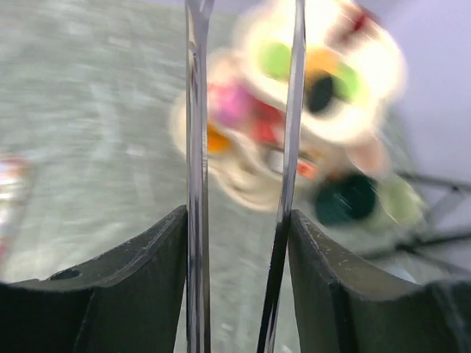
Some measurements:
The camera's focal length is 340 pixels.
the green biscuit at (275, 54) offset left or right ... 2.5 cm to the right
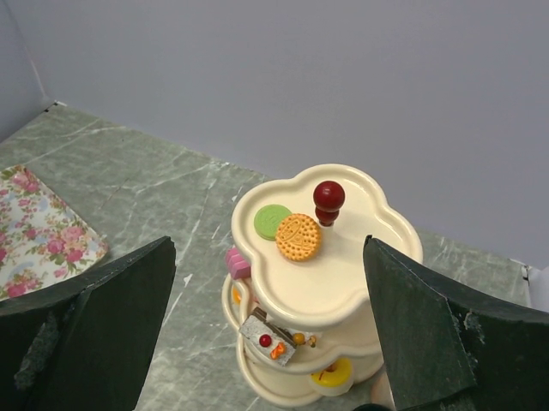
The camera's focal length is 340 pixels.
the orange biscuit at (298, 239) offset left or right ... 2.2 cm to the right
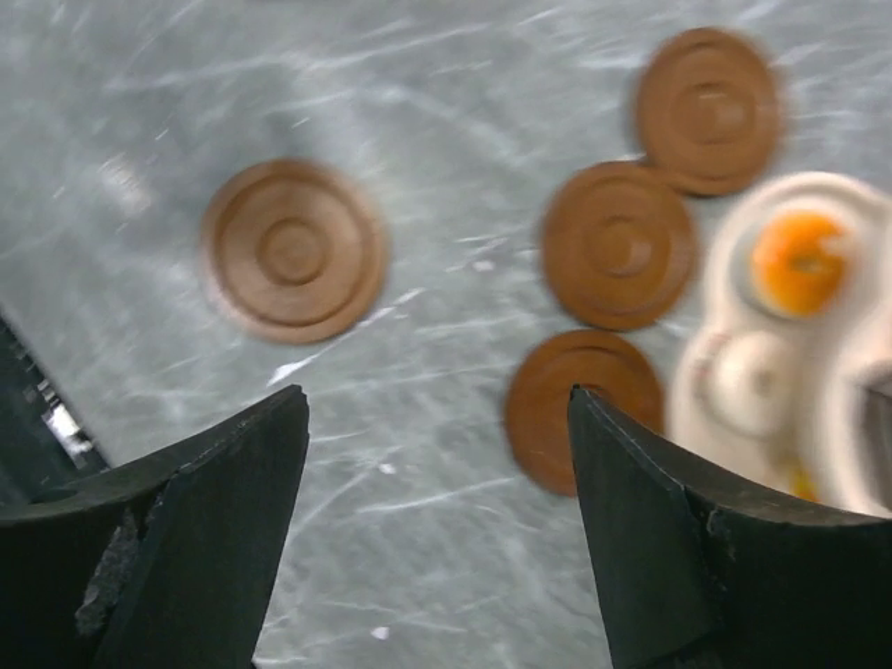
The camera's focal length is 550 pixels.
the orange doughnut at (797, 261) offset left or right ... 22.0 cm to the right
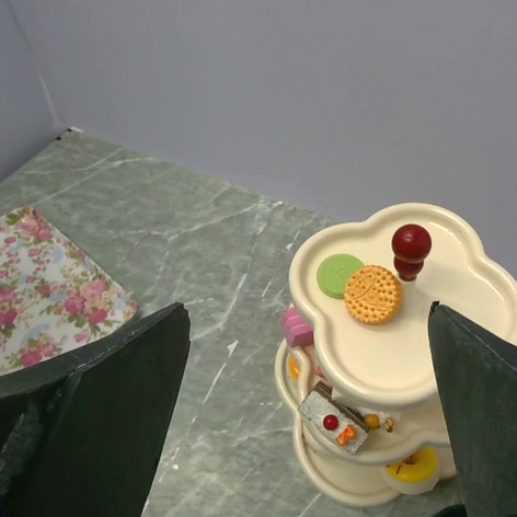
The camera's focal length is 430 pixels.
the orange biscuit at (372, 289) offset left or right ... 4.5 cm to the right
